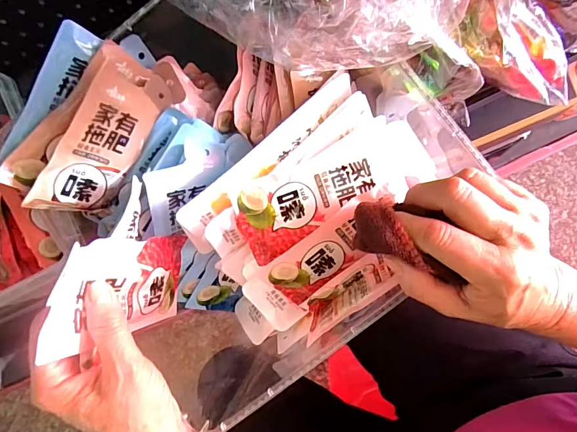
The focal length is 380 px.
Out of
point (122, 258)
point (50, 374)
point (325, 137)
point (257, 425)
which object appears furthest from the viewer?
point (257, 425)

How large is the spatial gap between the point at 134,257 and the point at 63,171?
0.096 metres

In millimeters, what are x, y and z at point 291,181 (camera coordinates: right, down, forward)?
(3, -29, 312)

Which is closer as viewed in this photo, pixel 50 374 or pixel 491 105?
pixel 50 374

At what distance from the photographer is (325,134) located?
1.136 ft

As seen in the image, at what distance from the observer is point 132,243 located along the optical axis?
28.6 cm

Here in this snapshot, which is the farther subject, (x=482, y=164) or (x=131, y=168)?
(x=131, y=168)

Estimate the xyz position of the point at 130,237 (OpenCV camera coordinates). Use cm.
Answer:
(-11.2, 1.5, 28.5)

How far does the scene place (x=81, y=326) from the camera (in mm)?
251

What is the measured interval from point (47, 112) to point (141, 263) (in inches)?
5.63

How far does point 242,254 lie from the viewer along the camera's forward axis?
34.2cm

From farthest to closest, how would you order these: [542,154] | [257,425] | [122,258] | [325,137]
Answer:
[542,154] → [257,425] → [325,137] → [122,258]

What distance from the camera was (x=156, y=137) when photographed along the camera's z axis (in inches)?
13.99

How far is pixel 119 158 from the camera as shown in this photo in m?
0.337

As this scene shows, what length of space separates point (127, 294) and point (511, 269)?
0.252m

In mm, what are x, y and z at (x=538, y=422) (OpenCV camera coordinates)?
(199, 165, 287)

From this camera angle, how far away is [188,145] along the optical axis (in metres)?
0.331

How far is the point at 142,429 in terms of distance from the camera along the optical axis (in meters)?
0.245

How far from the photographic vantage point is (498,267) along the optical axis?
0.196 metres

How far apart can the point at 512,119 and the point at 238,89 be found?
1.299ft

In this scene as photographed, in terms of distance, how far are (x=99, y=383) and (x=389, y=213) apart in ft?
0.674

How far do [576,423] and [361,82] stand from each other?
0.350 metres
